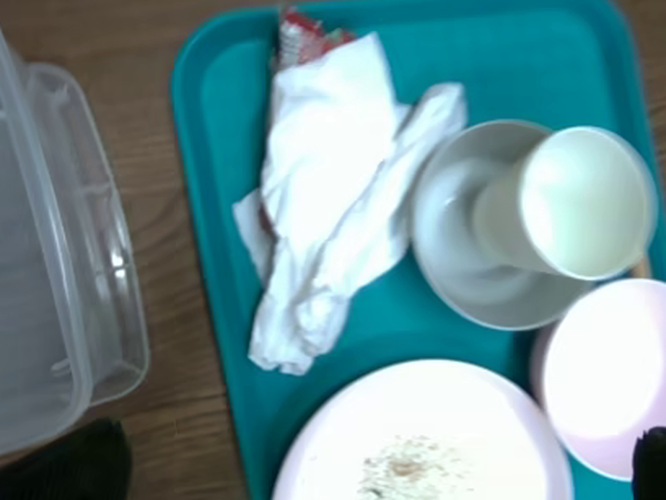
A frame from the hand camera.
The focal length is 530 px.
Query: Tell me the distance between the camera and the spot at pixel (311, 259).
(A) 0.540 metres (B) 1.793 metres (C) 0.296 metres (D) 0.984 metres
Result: C
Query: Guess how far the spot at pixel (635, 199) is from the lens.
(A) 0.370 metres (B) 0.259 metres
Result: B
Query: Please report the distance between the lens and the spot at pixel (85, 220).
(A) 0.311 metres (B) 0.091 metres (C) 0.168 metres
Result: A
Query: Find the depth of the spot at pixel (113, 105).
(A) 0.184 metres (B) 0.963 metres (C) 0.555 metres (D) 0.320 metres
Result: D
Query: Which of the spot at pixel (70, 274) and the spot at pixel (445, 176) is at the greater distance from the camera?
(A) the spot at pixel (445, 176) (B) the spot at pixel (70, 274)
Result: A
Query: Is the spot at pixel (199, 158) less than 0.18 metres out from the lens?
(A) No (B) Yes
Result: A
